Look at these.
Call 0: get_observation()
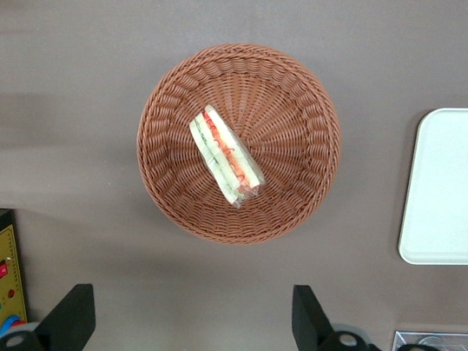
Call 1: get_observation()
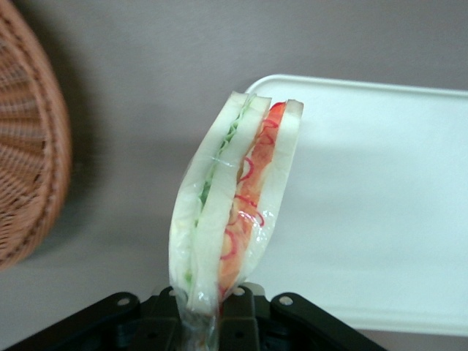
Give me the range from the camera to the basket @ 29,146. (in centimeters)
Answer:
26.2 centimetres
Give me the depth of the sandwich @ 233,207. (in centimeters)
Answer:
13.1 centimetres
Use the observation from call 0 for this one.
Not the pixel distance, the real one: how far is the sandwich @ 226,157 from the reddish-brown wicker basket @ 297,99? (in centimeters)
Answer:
14.7 centimetres
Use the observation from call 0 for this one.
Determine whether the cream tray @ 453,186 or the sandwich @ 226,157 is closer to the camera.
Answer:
The sandwich
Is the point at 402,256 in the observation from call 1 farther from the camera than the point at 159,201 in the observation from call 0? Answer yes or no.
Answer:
No
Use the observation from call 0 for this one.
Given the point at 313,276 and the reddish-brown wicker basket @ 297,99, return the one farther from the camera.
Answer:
The point at 313,276
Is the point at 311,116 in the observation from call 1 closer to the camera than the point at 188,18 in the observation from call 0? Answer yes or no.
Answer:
Yes
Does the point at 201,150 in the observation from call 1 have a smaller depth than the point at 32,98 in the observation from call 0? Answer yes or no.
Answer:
Yes
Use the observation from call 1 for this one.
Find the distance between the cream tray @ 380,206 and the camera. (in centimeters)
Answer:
29.3 centimetres
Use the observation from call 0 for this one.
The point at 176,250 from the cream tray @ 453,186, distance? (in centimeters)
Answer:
47.7 centimetres
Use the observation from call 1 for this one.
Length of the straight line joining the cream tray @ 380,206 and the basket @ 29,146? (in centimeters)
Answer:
34.9 centimetres
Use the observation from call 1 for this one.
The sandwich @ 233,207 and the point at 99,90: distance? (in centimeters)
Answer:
20.4 centimetres
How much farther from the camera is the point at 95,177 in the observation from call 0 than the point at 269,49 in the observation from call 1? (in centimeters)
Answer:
30.1 centimetres
